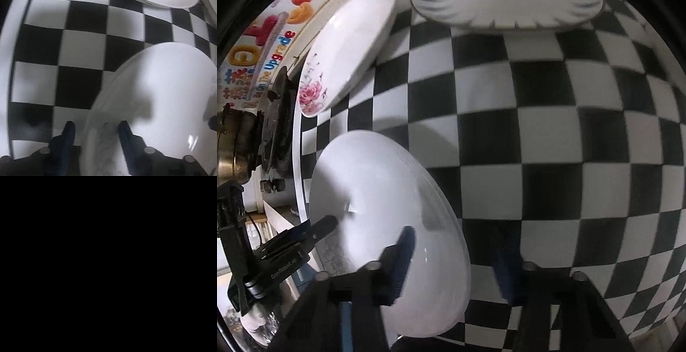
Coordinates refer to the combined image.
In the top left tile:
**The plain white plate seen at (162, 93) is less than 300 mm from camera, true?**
Yes.

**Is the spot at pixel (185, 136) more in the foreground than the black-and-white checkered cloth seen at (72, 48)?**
No.

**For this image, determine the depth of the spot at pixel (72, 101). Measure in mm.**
126

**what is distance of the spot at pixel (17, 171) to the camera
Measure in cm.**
5.1

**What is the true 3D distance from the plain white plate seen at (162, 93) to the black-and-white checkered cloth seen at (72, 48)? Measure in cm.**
10.0

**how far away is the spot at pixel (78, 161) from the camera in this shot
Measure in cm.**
12.7

